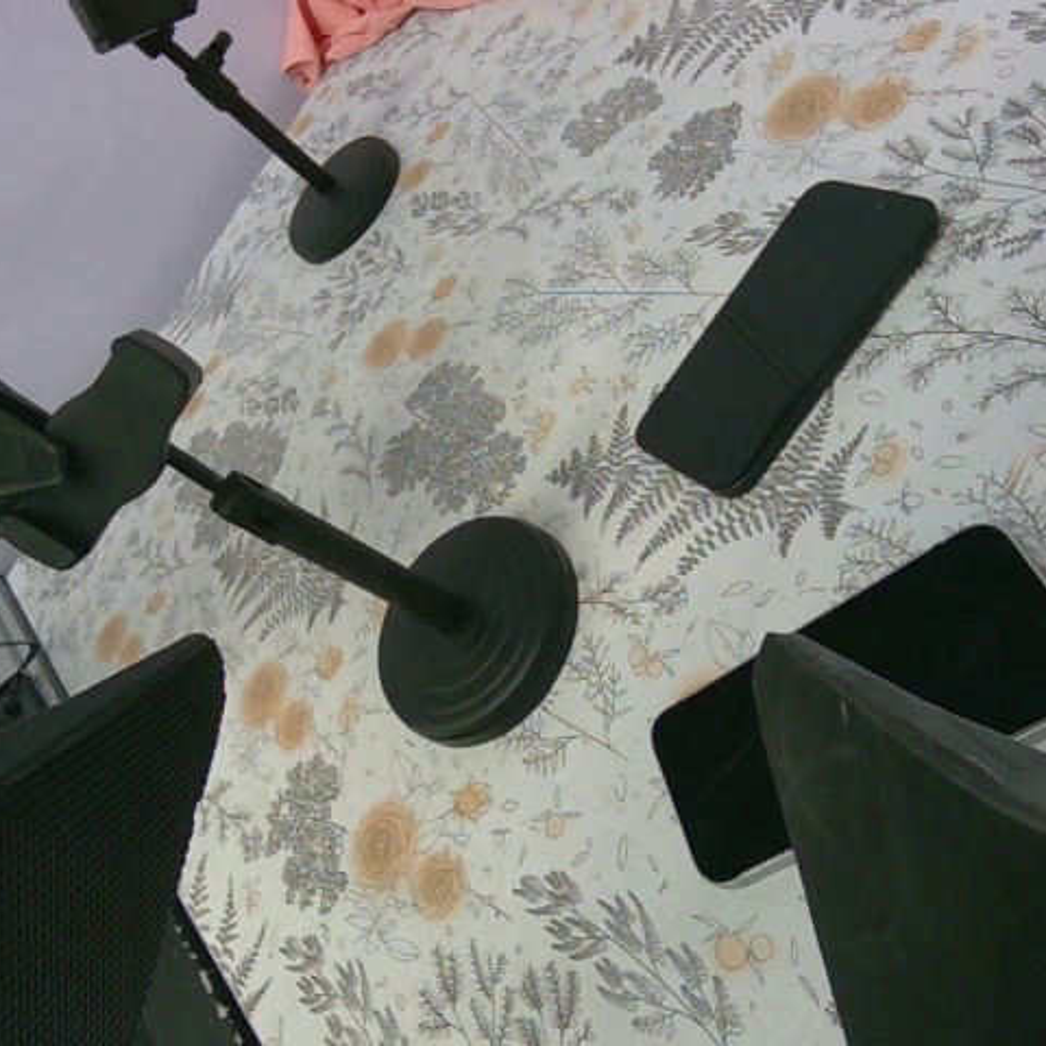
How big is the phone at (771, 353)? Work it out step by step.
Actual size ≈ 14.7 cm
Edges: (685, 474), (887, 192)
Size in the image = √((887 - 685)² + (474 - 192)²) = 347 px
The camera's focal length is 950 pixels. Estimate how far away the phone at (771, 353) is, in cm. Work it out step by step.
Distance = focal length × actual size / size in the image = 950 × 14.7 / 347 = 40.2 cm
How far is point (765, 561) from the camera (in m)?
0.372
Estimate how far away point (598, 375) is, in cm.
48.0
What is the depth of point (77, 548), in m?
0.308
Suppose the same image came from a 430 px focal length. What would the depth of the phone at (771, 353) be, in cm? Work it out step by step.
Distance = focal length × actual size / size in the image = 430 × 14.7 / 347 = 18.2 cm
